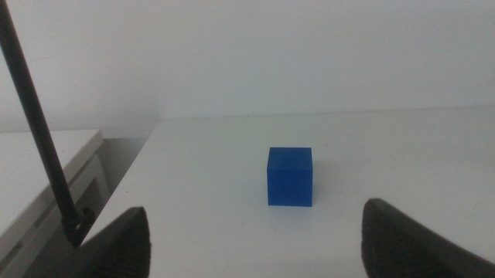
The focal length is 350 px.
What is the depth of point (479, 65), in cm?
59.2
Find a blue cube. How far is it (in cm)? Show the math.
Pixel: (289, 168)
Opposite edges: (289, 147), (289, 205)
Apparent size = 205 - 147 = 58 px
Actual size ≈ 6.9 cm
Depth = focal length · actual size / apparent size = 350 · 6.9 / 58 = 41.6 cm
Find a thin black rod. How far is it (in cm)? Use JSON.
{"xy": [9, 41], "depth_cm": 37.3}
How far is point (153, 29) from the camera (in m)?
0.591
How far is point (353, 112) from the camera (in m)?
0.643
